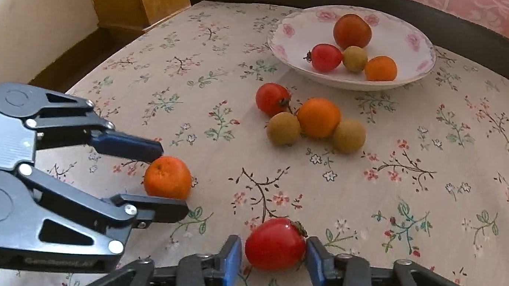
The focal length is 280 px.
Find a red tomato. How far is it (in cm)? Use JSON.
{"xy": [275, 244], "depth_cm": 13.7}
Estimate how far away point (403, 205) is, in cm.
17.7
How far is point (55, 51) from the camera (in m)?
0.815
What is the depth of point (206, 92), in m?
0.274
